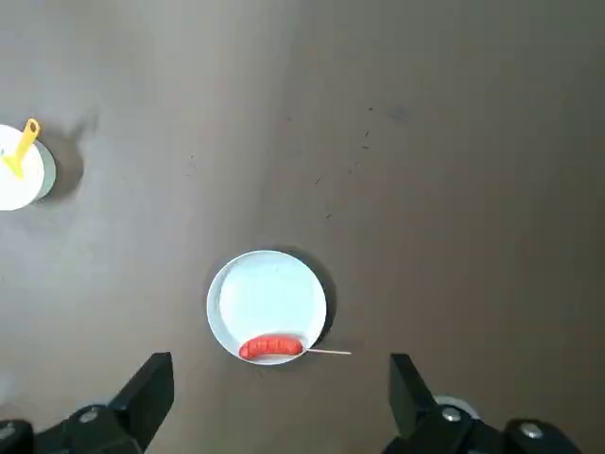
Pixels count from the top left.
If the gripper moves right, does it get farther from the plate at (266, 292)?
Yes.
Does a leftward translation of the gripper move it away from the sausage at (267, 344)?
No.
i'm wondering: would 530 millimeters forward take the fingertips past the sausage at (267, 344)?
Yes.
